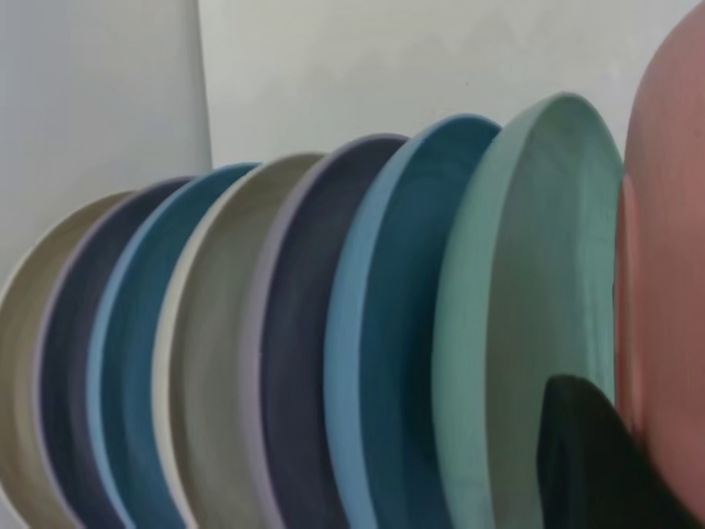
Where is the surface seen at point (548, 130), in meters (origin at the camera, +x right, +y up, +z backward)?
(0.068, 0.051, -0.245)

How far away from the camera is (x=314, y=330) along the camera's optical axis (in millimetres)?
223

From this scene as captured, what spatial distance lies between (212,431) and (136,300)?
2.30 inches

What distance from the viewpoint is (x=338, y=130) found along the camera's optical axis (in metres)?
0.438

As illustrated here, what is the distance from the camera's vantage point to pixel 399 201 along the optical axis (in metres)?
0.219

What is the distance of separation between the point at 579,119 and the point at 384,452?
0.492ft

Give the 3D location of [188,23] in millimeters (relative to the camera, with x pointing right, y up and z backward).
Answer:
(-122, 177, -484)

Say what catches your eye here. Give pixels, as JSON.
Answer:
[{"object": "pink plate", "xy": [668, 254]}, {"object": "green plate", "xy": [529, 277]}]

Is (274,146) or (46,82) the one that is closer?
(46,82)

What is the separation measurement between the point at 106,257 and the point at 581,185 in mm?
201

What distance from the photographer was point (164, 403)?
0.226 meters

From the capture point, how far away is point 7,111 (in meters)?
0.373

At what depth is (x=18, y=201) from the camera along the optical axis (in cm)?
37.3

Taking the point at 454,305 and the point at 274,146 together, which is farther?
the point at 274,146

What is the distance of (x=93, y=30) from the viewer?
0.422 m

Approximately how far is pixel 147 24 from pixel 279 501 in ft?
1.187

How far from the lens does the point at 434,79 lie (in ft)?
1.321

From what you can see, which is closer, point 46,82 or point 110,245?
point 110,245
